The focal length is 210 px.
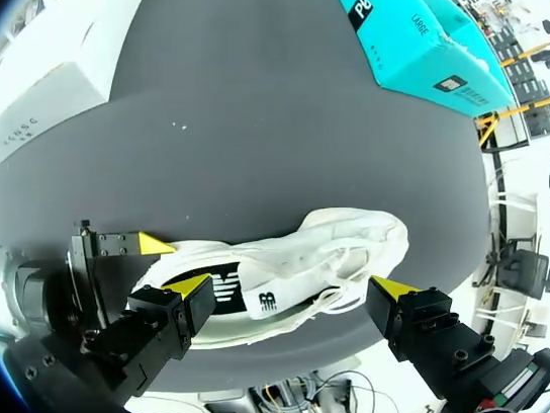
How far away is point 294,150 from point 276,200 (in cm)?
6.4

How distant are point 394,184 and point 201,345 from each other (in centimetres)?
30.6

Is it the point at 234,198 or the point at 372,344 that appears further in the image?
the point at 372,344

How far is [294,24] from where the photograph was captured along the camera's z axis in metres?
0.25

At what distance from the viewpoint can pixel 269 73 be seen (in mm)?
241

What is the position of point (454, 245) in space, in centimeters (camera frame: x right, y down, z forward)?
(35.8, 8.1, 31.3)

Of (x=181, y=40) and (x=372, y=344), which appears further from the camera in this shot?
(x=372, y=344)

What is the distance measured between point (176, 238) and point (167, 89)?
180 mm

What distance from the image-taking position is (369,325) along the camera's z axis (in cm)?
26.2

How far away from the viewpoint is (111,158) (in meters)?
0.20

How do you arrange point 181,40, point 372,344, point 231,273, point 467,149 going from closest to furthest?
point 231,273 < point 181,40 < point 372,344 < point 467,149

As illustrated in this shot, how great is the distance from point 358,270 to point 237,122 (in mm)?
201

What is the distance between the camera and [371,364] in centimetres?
88.0

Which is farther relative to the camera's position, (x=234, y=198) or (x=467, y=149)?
(x=467, y=149)

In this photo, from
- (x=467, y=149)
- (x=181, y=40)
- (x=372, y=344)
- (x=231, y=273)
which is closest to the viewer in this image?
(x=231, y=273)

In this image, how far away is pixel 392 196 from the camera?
27.4 cm

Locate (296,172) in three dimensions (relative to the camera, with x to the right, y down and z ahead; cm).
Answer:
(2.5, -3.9, 24.4)

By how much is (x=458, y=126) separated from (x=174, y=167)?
56.5 centimetres

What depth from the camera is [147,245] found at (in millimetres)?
171

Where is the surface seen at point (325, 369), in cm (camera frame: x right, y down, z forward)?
(21.1, 75.3, 75.2)

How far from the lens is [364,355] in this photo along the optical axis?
87.7 cm

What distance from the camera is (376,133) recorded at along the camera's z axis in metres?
0.27

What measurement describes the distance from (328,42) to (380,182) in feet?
0.80
